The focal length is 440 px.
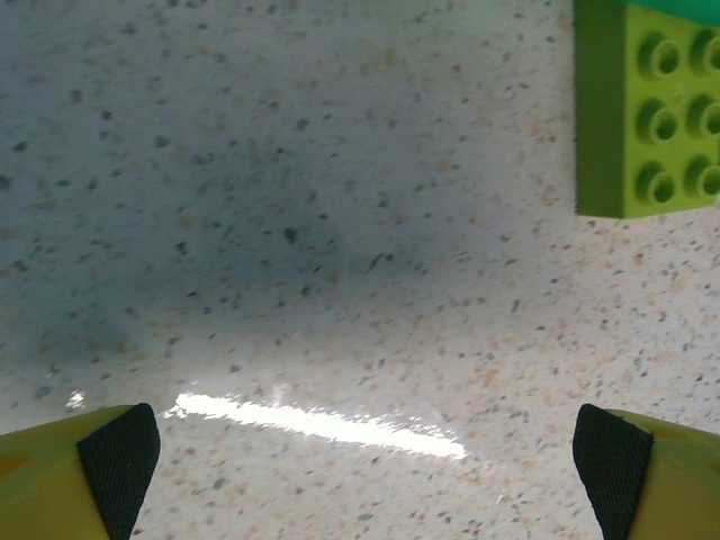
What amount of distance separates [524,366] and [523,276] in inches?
1.18

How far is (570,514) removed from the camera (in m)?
0.158

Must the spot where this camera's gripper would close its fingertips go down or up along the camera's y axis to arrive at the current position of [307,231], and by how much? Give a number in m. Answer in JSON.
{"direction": "up", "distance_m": 0.044}

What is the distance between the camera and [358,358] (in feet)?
0.419

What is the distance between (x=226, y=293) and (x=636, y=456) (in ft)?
0.314

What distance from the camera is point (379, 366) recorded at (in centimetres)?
13.0

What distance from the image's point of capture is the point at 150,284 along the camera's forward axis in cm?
11.1

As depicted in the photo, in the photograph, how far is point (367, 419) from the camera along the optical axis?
132 mm

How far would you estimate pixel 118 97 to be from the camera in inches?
4.02

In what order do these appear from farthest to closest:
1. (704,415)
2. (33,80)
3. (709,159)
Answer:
1. (704,415)
2. (709,159)
3. (33,80)

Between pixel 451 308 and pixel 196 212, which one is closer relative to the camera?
pixel 196 212

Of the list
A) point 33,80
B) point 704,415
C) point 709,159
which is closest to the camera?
point 33,80

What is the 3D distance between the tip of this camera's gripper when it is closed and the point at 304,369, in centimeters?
3.6

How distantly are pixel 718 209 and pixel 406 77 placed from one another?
119mm

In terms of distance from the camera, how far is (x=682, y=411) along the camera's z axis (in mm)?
161

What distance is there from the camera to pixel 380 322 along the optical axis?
0.127m

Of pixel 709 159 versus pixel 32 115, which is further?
pixel 709 159

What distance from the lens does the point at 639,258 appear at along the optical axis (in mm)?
145

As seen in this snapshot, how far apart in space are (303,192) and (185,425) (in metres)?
0.071

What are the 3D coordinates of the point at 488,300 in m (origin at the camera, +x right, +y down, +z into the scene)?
(0.040, 0.010, 0.134)

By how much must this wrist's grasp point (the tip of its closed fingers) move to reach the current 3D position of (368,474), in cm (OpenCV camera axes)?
(0.1, 2.9, 4.2)

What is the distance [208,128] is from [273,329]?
0.179ft

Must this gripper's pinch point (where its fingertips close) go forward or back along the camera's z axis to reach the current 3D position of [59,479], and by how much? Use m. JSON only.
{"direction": "back", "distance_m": 0.028}

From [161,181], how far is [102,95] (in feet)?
0.075

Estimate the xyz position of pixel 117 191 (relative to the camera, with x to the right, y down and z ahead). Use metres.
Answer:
(-0.059, -0.019, 0.105)

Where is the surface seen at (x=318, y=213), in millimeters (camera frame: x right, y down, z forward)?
(-11, -15, 118)
